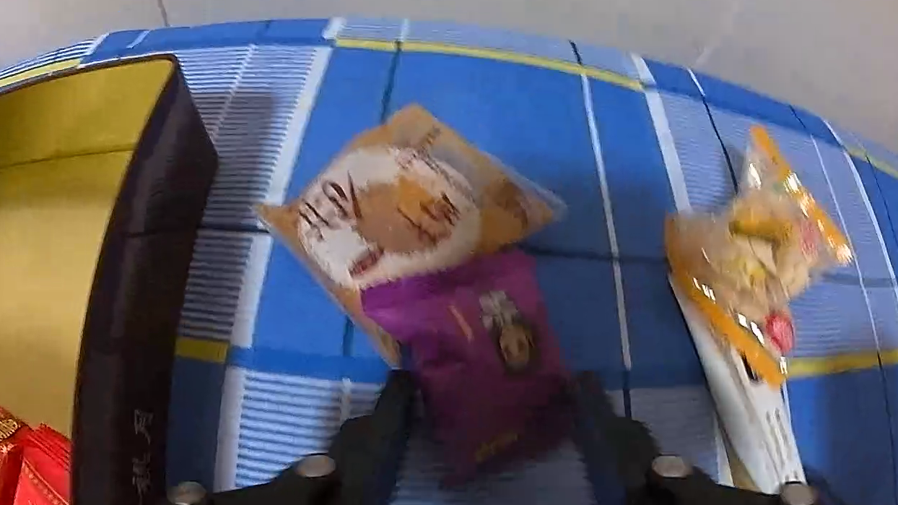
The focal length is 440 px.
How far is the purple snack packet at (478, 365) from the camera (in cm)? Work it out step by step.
Actual span ≈ 4.0 cm
Edge pixels: (419, 383), (556, 342)
Span in pixels = √((556 - 419)² + (383 - 342)²) = 143 px
Distance from the camera = focal length × actual span / span in pixels = 440 × 4.0 / 143 = 12.3 cm
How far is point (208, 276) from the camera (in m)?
0.135
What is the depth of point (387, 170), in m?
0.138
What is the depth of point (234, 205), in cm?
14.9
